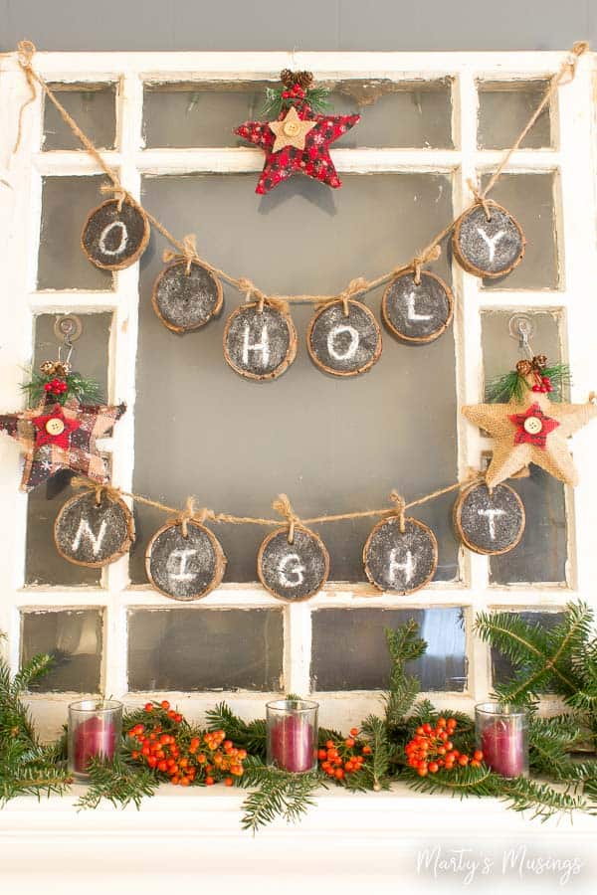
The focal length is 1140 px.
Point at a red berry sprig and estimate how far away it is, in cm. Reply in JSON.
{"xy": [184, 749], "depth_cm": 107.9}
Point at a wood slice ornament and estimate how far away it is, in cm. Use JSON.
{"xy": [184, 561], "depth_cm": 116.3}
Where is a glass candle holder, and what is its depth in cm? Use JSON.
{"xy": [293, 735], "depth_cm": 106.6}
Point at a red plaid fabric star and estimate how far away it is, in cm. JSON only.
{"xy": [294, 154], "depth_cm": 119.5}
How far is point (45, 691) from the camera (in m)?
1.181
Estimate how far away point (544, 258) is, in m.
1.228
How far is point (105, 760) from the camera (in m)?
1.066
